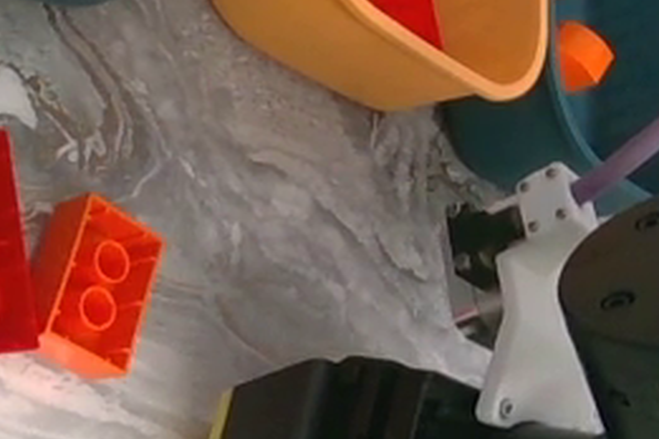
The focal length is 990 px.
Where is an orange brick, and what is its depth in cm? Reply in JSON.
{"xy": [97, 266], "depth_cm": 29.9}
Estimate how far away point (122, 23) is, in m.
0.348
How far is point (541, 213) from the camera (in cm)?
28.9
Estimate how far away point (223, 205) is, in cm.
37.1
